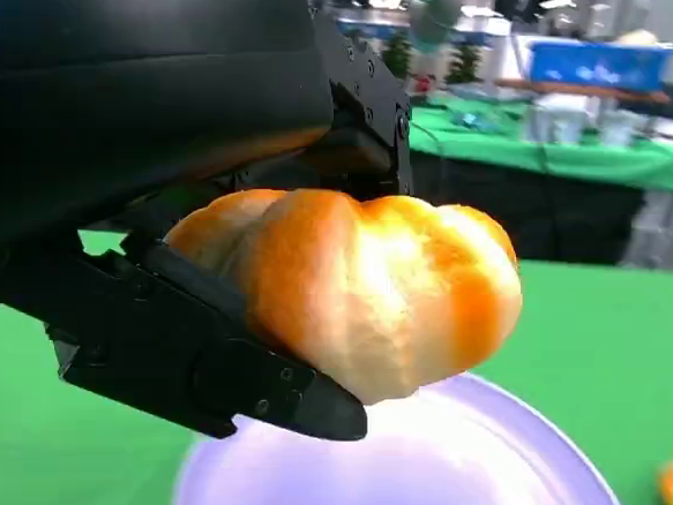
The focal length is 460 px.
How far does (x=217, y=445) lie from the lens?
23.4 centimetres

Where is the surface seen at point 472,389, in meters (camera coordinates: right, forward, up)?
(0.085, 0.280, -0.085)

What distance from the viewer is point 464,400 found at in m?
0.277

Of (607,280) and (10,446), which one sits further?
(607,280)

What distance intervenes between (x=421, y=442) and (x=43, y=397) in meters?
0.228

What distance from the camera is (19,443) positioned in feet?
0.793

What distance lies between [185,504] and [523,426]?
0.182 meters

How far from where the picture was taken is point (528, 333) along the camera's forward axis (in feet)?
1.205

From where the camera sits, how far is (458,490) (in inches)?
8.68

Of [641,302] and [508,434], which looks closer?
[508,434]

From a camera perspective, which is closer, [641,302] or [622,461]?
[622,461]

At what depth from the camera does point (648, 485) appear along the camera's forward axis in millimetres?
231

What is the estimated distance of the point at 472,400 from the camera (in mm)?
275

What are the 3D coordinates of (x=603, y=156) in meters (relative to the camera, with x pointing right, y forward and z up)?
(0.476, 0.802, 0.173)

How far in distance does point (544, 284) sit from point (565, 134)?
1.666 feet

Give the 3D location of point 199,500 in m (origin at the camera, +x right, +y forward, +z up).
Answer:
(-0.063, 0.207, -0.115)

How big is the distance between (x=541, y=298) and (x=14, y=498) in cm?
41.3

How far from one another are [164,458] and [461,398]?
174 millimetres

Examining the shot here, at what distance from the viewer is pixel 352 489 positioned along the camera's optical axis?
0.220m

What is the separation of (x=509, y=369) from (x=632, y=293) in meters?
0.215

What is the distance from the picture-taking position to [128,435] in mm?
250
